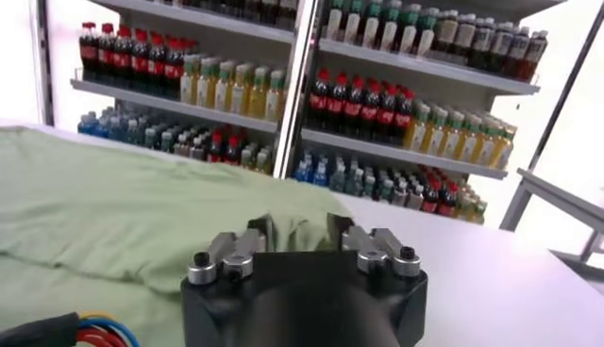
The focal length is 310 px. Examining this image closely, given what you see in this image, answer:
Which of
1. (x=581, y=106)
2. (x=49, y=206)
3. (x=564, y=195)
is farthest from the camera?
(x=581, y=106)

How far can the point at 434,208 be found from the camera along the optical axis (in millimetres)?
1321

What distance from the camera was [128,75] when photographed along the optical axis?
1265mm

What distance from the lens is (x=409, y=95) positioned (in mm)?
1249

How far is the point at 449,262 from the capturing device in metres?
0.381

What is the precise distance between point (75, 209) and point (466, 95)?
161.1 cm

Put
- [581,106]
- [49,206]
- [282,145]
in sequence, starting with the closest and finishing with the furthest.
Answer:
[49,206] → [282,145] → [581,106]

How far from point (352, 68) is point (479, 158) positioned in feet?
2.237

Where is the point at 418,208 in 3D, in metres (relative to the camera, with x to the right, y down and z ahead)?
(0.484, 0.145, 1.320)

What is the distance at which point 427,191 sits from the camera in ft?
4.308

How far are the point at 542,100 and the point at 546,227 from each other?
0.921m

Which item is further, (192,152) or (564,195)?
(192,152)

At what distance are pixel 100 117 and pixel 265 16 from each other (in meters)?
0.820

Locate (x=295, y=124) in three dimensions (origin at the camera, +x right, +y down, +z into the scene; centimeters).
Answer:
(-4.1, -19.8, 120.5)

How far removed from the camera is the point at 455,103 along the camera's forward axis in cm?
151.1

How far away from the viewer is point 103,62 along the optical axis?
1237 millimetres

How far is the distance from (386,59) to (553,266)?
93.8 cm

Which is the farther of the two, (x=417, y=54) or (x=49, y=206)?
(x=417, y=54)

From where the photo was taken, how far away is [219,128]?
4.926 ft

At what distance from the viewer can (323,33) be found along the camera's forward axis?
1.186 m

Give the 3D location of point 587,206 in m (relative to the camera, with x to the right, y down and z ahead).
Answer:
(0.744, 0.082, 0.808)

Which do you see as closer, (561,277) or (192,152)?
(561,277)

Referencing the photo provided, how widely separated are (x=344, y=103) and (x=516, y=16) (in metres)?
0.871
